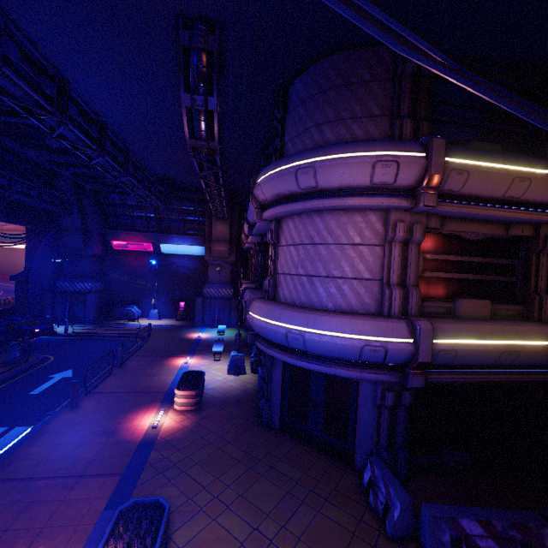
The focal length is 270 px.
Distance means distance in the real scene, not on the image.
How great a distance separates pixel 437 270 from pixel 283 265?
15.8ft

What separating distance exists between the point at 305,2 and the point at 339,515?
12795mm

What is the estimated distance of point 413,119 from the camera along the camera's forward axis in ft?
25.6

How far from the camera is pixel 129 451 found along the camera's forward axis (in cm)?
844

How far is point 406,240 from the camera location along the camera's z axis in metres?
7.77

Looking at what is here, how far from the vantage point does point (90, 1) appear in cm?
729

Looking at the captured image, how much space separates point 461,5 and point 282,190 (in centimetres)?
625

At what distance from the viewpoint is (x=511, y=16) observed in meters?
7.07

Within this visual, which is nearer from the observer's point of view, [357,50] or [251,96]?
[357,50]

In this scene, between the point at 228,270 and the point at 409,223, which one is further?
the point at 228,270

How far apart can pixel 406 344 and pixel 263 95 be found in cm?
1038

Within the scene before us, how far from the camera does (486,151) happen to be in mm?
7348

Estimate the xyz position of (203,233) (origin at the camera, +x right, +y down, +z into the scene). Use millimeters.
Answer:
(-7424, -4275, 28797)

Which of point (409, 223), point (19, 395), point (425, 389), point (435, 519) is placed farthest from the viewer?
point (19, 395)

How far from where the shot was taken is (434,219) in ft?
26.2

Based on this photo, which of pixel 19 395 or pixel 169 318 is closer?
pixel 19 395

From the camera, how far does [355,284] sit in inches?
315

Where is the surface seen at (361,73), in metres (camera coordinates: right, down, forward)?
(2.55, -5.83, 7.95)

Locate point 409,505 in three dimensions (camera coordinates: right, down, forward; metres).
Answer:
(3.02, 5.15, 6.10)

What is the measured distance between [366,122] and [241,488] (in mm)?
10680

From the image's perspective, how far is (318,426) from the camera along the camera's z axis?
905 centimetres

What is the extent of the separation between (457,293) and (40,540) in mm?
11955

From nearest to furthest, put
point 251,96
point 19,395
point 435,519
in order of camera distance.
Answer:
1. point 435,519
2. point 251,96
3. point 19,395
